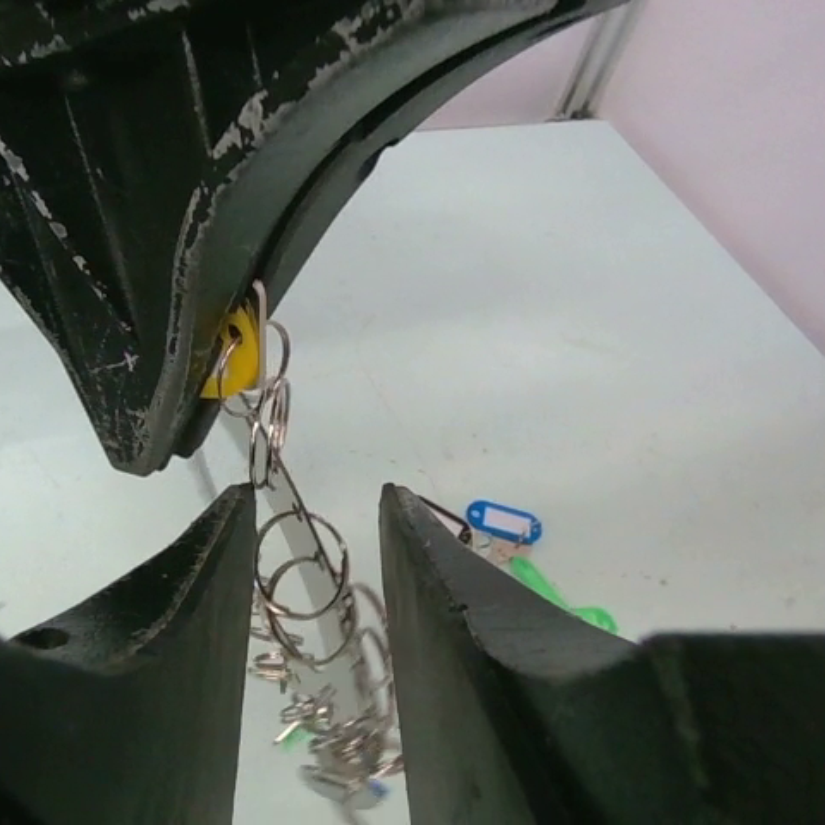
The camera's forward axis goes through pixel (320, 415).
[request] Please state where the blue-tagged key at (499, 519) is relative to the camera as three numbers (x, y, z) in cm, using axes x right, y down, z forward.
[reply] (11.5, 6.7, 47.5)
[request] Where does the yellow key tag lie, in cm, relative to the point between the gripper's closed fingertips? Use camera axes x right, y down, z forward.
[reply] (-1.3, -2.5, -2.2)
